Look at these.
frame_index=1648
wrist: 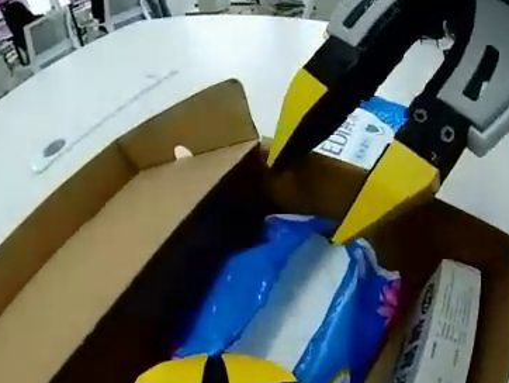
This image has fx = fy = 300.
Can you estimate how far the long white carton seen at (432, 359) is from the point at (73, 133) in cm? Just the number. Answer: 46.4
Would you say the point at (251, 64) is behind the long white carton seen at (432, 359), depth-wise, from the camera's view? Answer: yep
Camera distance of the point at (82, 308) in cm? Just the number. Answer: 10.4
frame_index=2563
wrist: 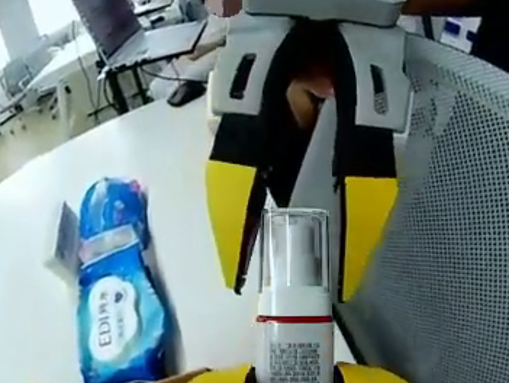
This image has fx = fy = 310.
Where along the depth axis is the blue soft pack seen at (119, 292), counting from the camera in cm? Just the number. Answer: 32.9
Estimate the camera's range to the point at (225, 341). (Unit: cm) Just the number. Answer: 30.2
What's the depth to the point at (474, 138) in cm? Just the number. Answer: 17.6
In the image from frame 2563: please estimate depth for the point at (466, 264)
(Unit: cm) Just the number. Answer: 18.4
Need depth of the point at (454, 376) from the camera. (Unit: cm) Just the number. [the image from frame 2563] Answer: 17.9
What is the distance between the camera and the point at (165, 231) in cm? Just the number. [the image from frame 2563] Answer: 42.9
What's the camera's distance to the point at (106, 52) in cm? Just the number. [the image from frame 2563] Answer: 72.6
